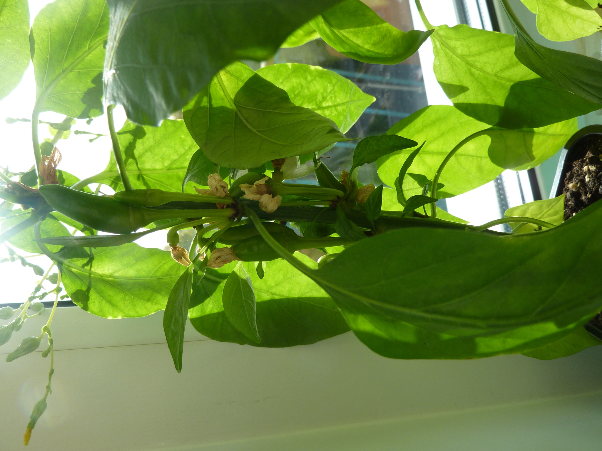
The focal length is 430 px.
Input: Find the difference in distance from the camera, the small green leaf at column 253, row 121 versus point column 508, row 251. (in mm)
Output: approximately 60mm
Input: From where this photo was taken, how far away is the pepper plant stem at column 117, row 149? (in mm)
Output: approximately 155mm
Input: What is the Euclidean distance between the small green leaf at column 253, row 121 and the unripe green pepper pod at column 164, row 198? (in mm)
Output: approximately 43mm
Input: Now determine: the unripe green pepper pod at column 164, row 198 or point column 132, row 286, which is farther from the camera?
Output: point column 132, row 286
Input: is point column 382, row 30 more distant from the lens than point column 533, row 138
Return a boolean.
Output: false
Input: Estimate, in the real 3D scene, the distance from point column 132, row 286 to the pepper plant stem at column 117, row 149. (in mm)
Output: approximately 73mm
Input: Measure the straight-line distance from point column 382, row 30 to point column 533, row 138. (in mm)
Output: approximately 112mm
